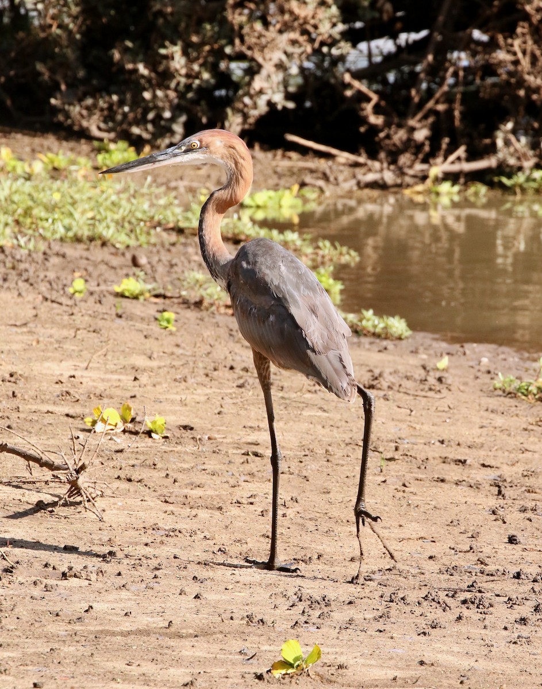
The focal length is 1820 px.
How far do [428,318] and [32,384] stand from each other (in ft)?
20.5

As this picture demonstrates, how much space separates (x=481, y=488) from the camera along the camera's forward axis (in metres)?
9.82

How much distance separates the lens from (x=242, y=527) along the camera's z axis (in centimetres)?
853

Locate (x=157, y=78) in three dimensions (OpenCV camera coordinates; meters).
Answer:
(-1.76, -4.13, 28.30)

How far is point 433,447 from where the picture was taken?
10812 millimetres

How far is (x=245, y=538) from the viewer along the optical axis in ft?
27.5

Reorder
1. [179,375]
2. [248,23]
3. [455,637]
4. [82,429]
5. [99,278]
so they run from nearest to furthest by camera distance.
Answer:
[455,637] → [82,429] → [179,375] → [99,278] → [248,23]

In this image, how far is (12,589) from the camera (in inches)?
251

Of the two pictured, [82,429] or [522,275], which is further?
[522,275]

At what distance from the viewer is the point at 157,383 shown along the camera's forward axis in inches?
461

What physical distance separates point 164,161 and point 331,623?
163 inches

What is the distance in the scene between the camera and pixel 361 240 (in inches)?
861

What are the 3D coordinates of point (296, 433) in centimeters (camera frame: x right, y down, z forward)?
(15, 53, 1079)

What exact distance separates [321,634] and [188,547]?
1.62 metres

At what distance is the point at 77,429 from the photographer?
9828 millimetres

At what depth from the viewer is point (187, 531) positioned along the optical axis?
317 inches

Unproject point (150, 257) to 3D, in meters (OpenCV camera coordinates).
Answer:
(-1.16, -0.84, 17.53)

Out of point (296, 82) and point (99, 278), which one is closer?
point (99, 278)

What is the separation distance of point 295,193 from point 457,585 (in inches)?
702

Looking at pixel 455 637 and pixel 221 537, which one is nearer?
pixel 455 637

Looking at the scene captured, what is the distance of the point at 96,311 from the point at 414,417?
342 cm

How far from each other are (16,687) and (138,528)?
2890 mm

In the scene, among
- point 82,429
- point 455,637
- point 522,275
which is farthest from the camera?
point 522,275
